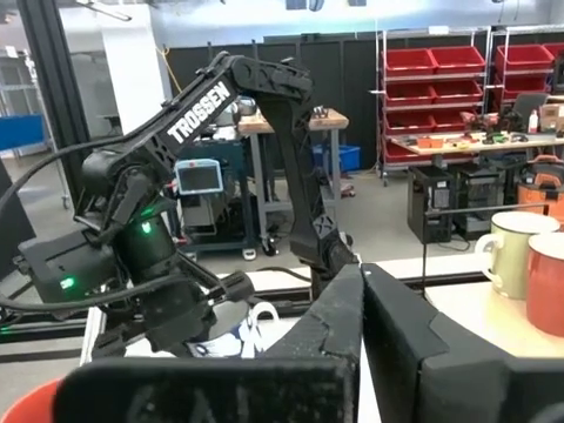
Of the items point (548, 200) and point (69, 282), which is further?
point (548, 200)

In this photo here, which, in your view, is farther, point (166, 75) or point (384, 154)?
point (166, 75)

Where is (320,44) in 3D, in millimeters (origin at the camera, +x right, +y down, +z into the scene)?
(423, -1825, 4121)

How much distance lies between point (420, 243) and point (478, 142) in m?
0.902

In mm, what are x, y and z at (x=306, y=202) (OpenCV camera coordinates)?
(39, -13, 589)

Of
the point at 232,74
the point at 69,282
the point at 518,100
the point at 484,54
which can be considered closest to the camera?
the point at 69,282

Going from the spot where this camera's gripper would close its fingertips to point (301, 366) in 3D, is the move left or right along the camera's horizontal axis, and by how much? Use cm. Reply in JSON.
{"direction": "left", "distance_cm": 2.0}

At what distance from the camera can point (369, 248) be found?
2.785 meters

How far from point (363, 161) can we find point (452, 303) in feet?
13.099

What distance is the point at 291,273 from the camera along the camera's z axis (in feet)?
2.560

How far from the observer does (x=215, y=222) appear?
2.872 m

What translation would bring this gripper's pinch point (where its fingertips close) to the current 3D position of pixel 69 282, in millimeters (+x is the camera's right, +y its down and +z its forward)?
(-213, 45, 257)

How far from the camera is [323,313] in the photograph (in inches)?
2.85

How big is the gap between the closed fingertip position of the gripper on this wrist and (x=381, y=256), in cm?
264.6

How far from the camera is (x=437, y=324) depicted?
0.065m

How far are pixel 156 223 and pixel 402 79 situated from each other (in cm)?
374.8

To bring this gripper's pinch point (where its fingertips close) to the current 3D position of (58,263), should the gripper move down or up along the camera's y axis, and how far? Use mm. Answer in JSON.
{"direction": "down", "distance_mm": 28}

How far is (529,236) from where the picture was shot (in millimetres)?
500

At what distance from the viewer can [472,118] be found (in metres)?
3.036

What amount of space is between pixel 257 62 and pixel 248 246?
2408 millimetres

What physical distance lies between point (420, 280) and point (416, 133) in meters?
3.366

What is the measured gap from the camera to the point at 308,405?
1.40 inches

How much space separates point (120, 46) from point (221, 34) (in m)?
1.205

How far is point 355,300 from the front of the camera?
0.079m

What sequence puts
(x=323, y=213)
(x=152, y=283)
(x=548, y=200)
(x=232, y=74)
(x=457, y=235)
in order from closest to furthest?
(x=152, y=283)
(x=232, y=74)
(x=323, y=213)
(x=548, y=200)
(x=457, y=235)

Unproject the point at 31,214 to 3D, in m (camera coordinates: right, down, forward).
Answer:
(-2.324, 0.029, 3.774)

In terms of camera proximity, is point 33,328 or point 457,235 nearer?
point 33,328
